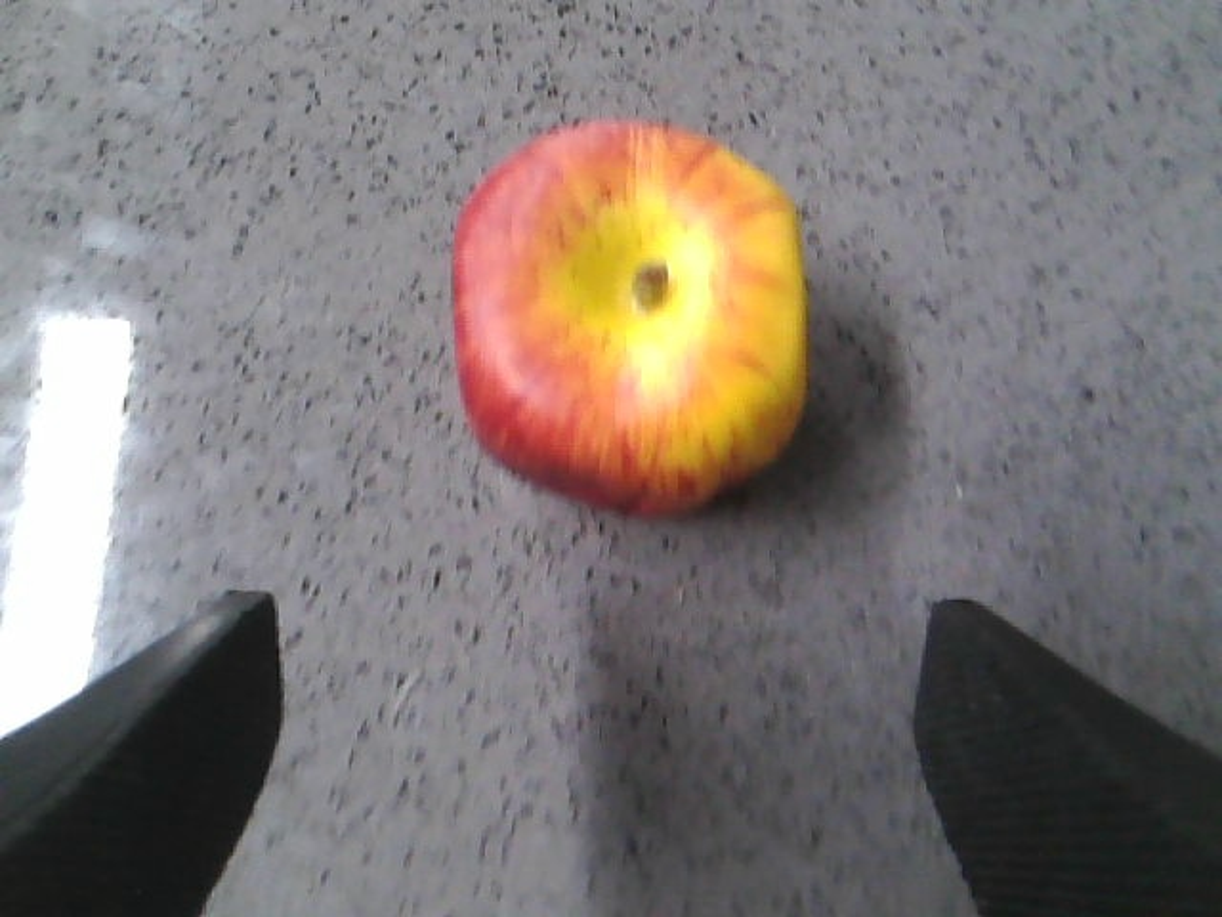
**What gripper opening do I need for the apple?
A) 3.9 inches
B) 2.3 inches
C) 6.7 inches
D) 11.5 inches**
B)

